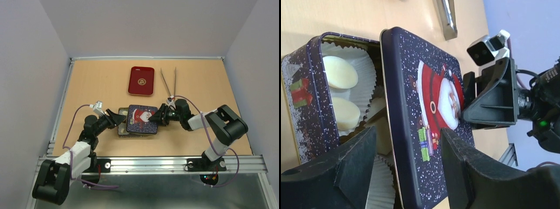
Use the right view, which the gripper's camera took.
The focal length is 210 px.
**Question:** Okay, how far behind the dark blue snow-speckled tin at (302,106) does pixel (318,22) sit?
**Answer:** about 0.05 m

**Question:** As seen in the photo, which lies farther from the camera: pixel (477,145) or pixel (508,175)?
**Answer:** pixel (477,145)

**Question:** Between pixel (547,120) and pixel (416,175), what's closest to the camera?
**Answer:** pixel (416,175)

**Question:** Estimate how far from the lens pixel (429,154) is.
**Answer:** about 0.19 m

